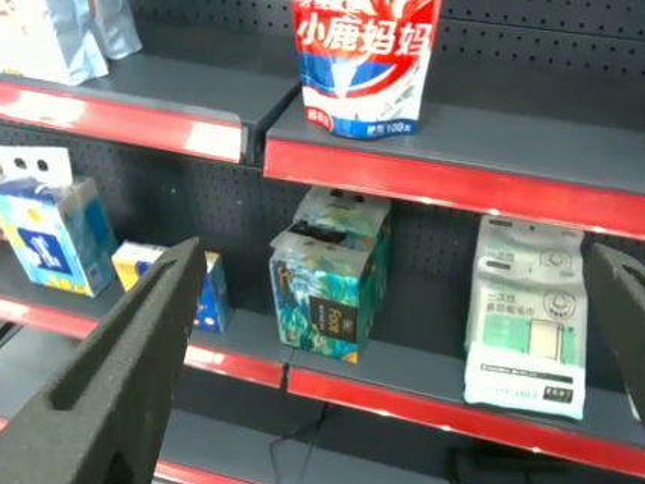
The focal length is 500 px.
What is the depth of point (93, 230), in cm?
81.3
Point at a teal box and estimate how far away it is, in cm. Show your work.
Pixel: (52, 219)
Opposite edges: (36, 180), (79, 293)
Apparent size = √((79 - 36)² + (293 - 180)²) = 121 px
Real size ≈ 18.8 cm
Depth = focal length · real size / apparent size = 500 · 18.8 / 121 = 77.7 cm
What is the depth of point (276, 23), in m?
0.726
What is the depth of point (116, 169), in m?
0.950
